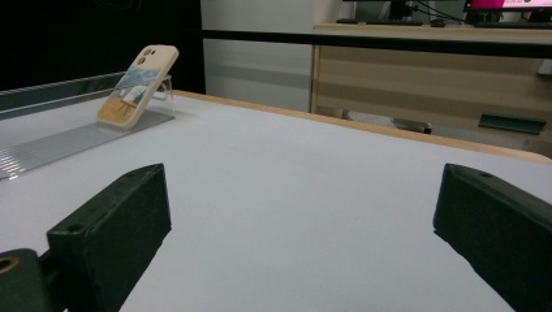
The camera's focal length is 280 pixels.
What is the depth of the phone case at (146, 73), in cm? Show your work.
True span ≈ 16.4 cm
Opposite edges: (112, 124), (166, 45)
Span in pixels = √((166 − 112)² + (124 − 45)²) = 96 px
Distance = focal length × true span ÷ span in pixels = 280 × 16.4 ÷ 96 = 47.8 cm
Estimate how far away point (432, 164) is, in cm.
35.1
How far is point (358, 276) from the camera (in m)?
0.199
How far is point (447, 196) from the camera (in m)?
0.090
